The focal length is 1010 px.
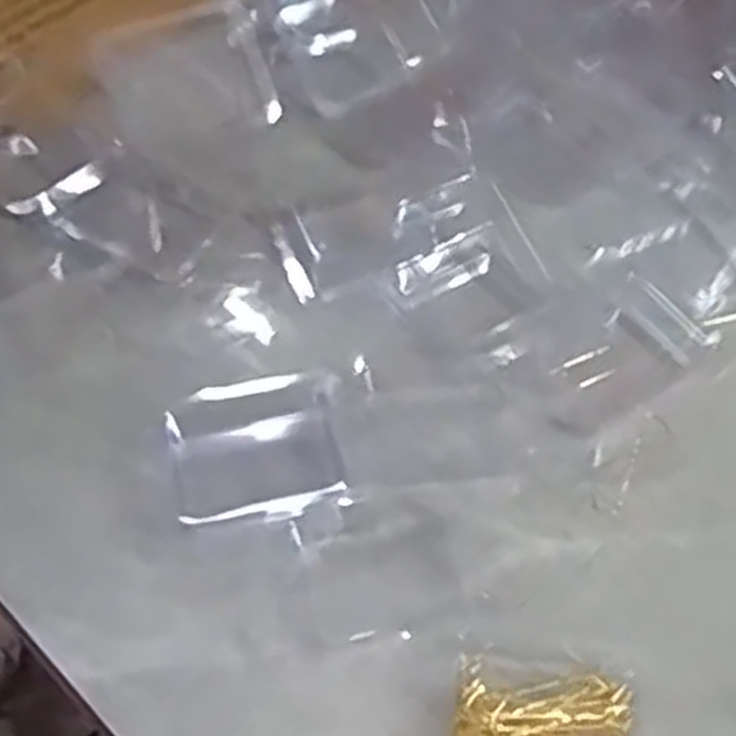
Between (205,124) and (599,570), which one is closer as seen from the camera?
(599,570)

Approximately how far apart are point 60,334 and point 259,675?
0.687 feet

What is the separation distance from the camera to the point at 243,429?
1.570 feet

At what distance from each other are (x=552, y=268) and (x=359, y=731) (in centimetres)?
26.1

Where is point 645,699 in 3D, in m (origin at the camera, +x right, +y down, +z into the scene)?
(0.113, 0.135, 0.407)

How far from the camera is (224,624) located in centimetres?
42.8

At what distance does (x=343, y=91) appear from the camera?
1.989 feet

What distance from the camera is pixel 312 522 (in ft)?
1.479

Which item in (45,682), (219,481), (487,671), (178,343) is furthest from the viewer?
(45,682)

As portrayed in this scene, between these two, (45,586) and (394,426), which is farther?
(394,426)

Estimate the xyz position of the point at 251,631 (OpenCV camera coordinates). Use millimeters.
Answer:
(-49, 112, 427)

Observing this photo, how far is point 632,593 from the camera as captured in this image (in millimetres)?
435

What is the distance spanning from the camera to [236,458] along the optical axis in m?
0.469

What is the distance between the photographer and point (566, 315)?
1.709ft

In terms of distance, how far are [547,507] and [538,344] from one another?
9.1 cm

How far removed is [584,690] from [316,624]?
0.372 feet

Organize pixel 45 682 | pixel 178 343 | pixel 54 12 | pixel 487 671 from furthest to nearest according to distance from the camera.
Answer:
pixel 45 682
pixel 54 12
pixel 178 343
pixel 487 671

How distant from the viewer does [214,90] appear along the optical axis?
1.961 feet

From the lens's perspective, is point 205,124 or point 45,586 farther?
point 205,124

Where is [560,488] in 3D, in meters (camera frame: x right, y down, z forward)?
(0.089, 0.056, 0.467)

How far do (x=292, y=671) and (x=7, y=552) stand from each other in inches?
5.41

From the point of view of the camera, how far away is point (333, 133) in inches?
23.37

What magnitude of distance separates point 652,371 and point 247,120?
27.6 cm
